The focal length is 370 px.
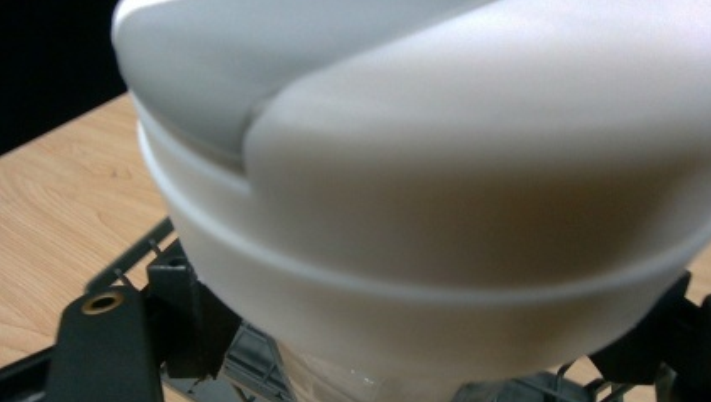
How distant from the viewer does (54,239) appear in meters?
0.32

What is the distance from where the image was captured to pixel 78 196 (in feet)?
1.17

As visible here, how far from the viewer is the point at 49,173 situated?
1.260 ft

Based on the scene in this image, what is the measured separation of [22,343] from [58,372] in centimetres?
28.0

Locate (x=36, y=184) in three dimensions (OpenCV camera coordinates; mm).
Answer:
(-325, -16, 371)

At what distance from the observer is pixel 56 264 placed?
297 mm

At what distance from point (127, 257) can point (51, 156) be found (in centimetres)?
33.4

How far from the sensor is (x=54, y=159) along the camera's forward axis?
1.319 feet

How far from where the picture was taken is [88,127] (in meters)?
0.45

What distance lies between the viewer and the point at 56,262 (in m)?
0.30

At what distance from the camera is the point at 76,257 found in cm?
30.2

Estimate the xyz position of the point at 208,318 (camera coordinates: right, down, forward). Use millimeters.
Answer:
(-30, 24, 75)

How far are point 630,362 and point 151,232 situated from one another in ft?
0.64

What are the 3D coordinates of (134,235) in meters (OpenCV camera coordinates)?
(-0.192, 0.030, 0.318)

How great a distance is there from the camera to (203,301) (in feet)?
0.24
